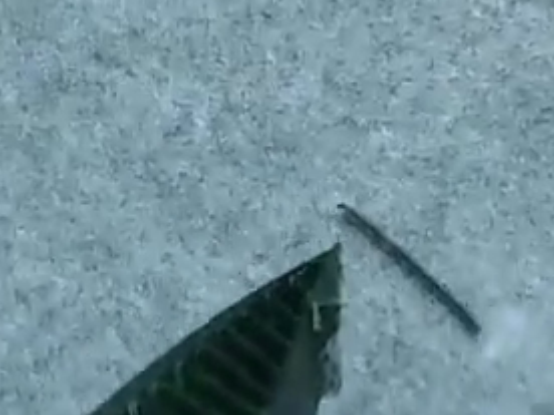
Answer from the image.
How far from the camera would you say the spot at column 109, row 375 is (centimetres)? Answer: 20.7 centimeters
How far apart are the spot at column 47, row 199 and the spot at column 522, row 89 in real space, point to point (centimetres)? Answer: 11.0 centimeters
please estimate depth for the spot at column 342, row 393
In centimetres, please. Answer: 18.6 centimeters
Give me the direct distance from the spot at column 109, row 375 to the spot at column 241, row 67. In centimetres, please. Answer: 7.4 centimeters
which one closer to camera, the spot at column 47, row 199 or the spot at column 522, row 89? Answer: The spot at column 522, row 89
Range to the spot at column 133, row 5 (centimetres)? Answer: 20.5 centimeters
